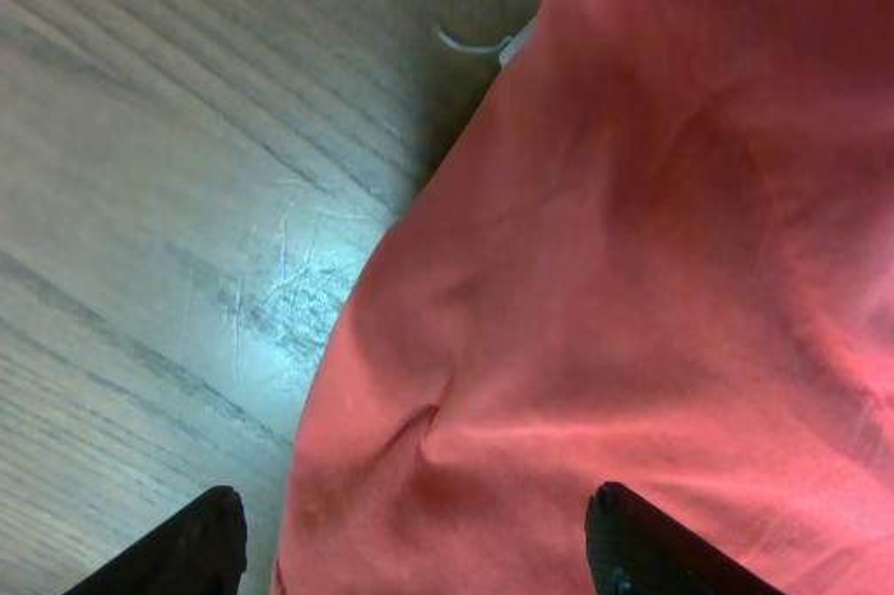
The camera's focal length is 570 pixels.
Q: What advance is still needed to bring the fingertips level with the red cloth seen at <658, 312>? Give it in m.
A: 0.065 m
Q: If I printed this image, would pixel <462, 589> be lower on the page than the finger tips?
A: yes
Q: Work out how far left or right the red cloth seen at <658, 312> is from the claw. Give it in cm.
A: 6.6 cm to the right
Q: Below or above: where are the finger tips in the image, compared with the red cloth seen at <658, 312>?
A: below
